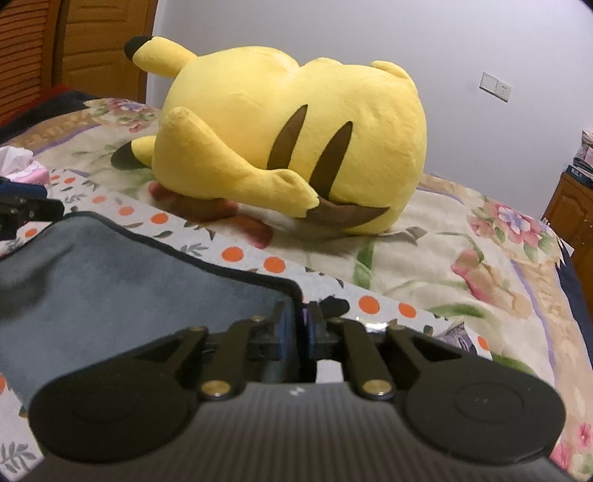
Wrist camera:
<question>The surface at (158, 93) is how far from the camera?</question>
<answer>About 1.412 m.</answer>
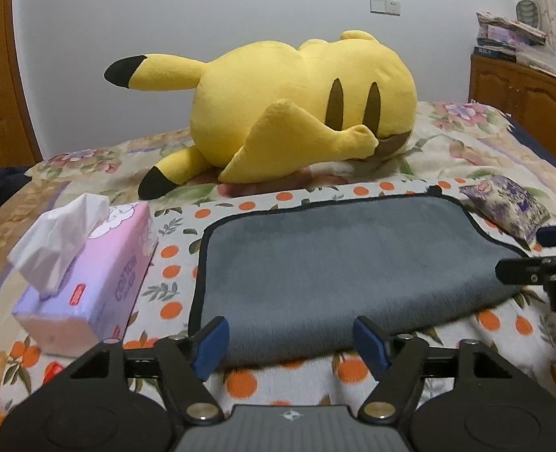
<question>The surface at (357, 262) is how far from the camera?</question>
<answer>About 0.246 m.</answer>
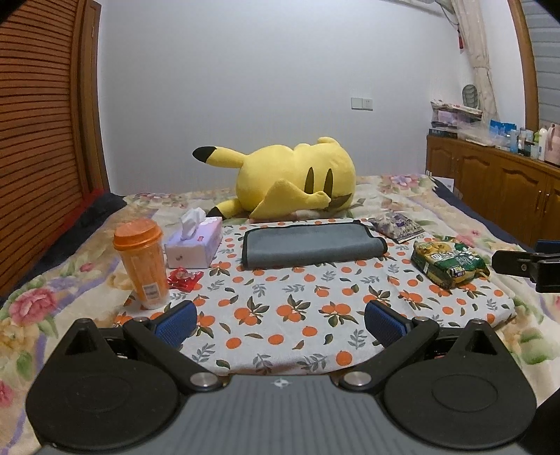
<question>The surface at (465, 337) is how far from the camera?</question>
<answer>About 0.072 m.</answer>
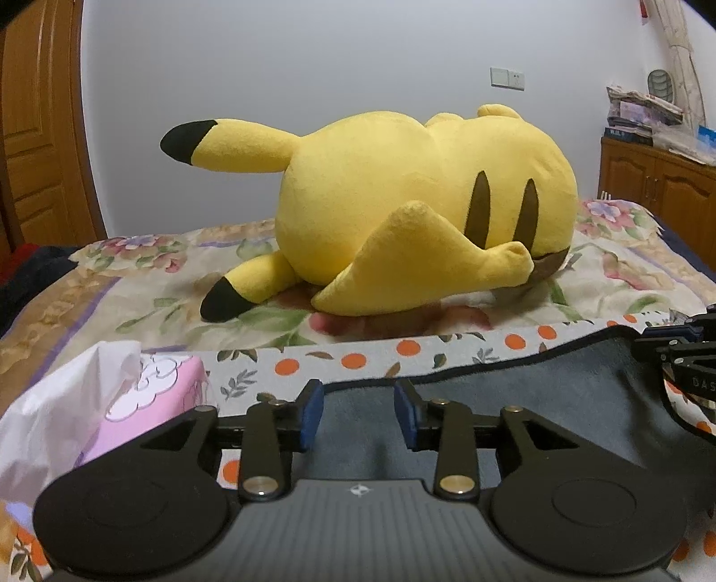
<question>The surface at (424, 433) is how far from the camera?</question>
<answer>About 0.097 m.</answer>
